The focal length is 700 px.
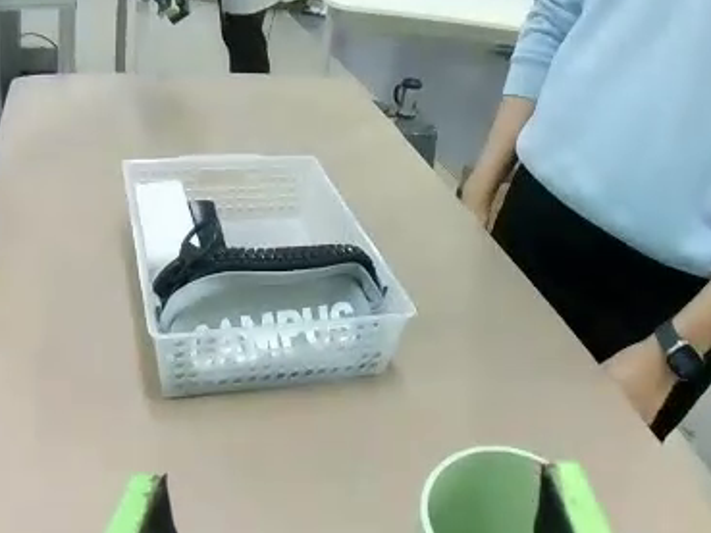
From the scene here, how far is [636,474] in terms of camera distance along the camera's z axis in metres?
0.535

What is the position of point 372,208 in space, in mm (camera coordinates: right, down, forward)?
(21, -69, 829)

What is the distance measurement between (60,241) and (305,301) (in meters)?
0.289

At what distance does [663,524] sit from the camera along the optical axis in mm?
492

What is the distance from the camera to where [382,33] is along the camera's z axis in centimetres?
180.8

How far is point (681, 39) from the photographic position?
633 mm

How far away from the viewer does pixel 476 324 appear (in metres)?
0.671

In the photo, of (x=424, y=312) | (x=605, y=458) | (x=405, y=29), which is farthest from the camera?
(x=405, y=29)

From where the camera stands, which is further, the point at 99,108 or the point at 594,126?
the point at 99,108

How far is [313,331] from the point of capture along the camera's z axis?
52.5 centimetres

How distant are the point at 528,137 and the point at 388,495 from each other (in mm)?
518

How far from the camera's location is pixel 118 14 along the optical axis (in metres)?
2.654

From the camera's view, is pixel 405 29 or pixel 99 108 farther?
pixel 405 29

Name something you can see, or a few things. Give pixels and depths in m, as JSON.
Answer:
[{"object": "basket", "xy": [282, 356], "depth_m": 0.528}, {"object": "grey pouch", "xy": [270, 299], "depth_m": 0.543}]

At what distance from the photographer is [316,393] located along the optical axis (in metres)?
0.559

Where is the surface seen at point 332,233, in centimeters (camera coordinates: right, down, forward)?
(-2.3, -3.3, 69.3)

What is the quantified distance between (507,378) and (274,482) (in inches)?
9.50

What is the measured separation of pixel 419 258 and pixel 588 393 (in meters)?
0.238
